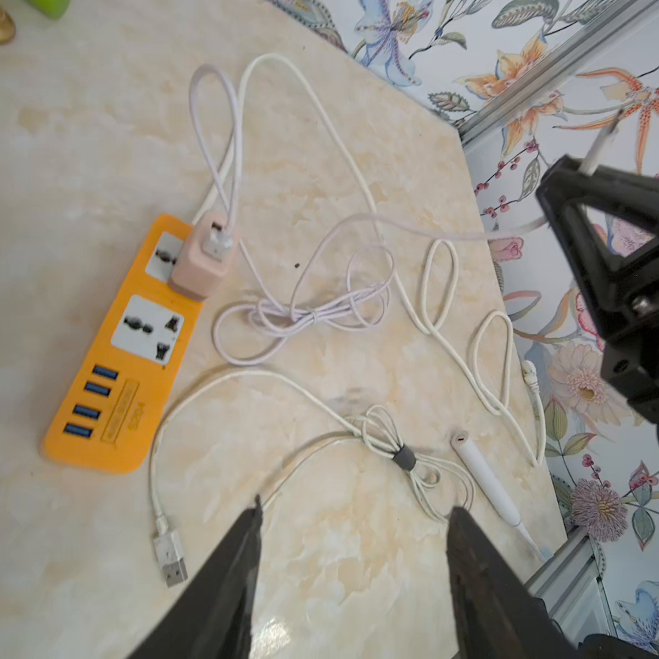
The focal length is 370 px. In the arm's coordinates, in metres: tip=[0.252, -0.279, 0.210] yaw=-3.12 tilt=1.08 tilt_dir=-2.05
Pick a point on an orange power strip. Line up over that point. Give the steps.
Orange power strip: at (103, 426)
Where the gripper would land: (144, 511)
Gap right in the picture ≈ -0.037 m
Gap up in the picture ≈ 0.041 m
Picture right, in the arm's axes = (cos(yaw), sin(yaw)) = (cos(-3.12), sin(-3.12)) = (-1.000, -0.022)
Picture up, in the arm's axes = (-sin(yaw), cos(yaw)) = (0.022, -1.000)
Move = gap right * picture right + gap up * picture up = -0.037 * (-1.000, -0.022) + 0.041 * (0.022, -1.000) = (0.038, -0.040) m
Goal = tip + move = (0.252, -0.279) + (0.038, -0.040) = (0.290, -0.319) m
Distance to move = sqrt(0.038^2 + (-0.040)^2) = 0.055 m
Lined up before moving (within 0.02 m)? 0.055 >= 0.02, so no
